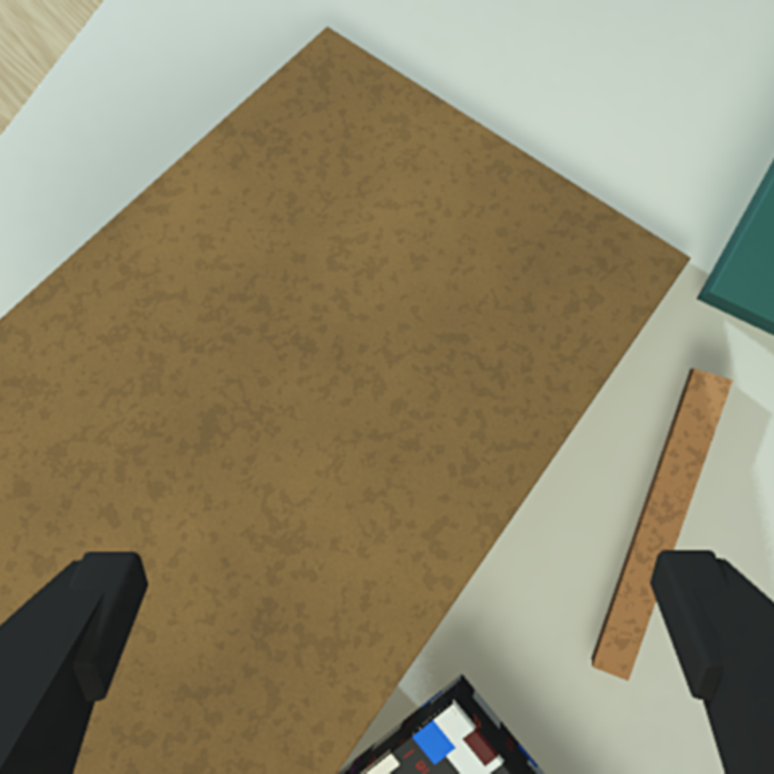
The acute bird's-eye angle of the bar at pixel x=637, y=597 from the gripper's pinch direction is 72°.
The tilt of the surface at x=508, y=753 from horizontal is 89°.
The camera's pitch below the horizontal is 77°.
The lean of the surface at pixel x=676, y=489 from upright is 90°.
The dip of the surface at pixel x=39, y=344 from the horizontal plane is 28°.
